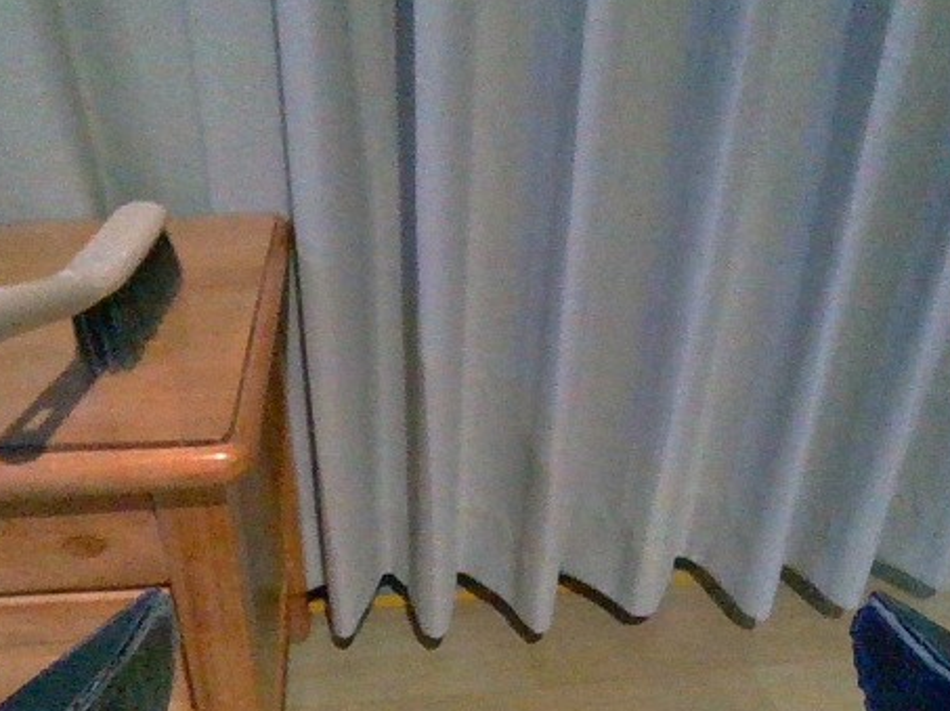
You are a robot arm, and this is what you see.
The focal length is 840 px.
what depth is the brush at 53,296 at
(Unit: cm) No need to be exact. Number only.

40

Which side of the fingers is the brush at 53,296 on, and how far over? (Unit: cm) No need to be exact. Number only. Use signs: + is right.

-20

